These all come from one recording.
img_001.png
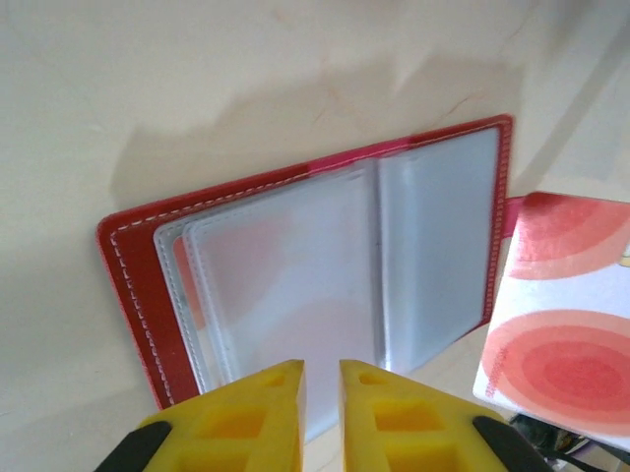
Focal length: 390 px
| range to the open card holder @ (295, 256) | 11.1 cm. |
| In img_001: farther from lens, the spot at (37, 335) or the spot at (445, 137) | The spot at (445, 137). |
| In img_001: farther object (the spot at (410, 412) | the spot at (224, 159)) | The spot at (224, 159). |
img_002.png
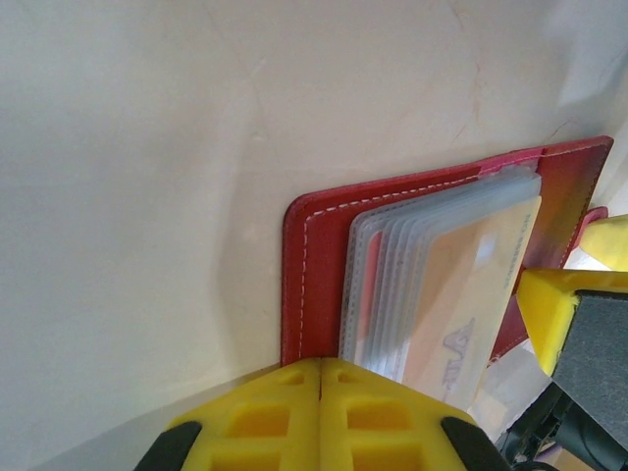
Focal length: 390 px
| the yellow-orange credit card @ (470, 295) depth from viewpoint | 10.4 cm. |
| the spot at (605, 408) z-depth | 12.6 cm. |
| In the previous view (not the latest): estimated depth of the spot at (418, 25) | 12.3 cm. |
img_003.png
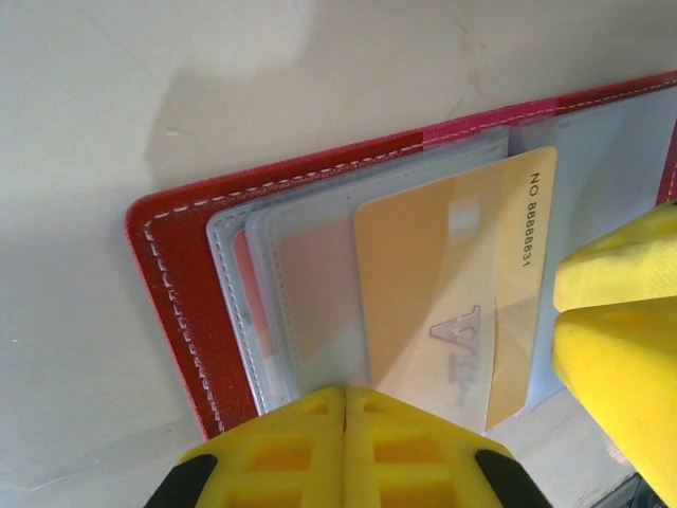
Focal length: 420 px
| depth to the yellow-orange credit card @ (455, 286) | 10.1 cm. |
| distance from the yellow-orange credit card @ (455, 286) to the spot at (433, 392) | 3.1 cm. |
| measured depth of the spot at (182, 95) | 6.6 cm. |
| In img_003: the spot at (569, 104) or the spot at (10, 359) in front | The spot at (10, 359). |
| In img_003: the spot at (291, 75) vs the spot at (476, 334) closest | The spot at (291, 75). |
